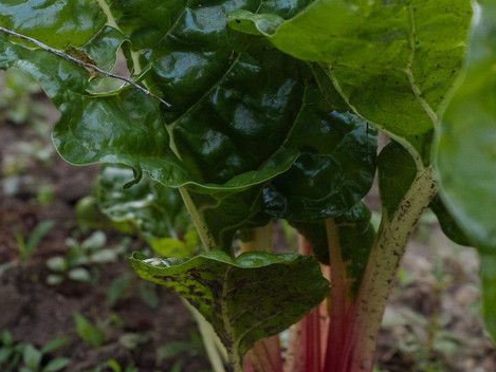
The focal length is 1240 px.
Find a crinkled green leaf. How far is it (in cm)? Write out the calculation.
Pixel: (242, 292)
Opposite edges: (132, 266), (320, 300)
Size in pixels = sqrt((320 - 132)**2 + (300 - 266)**2) = 191 px
Physical size ~ 10.8 cm
Depth = focal length * physical size / size in pixels = 1240 * 10.8 / 191 = 70.1 cm
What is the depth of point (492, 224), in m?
0.515
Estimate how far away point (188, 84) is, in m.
0.699
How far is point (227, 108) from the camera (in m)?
0.707
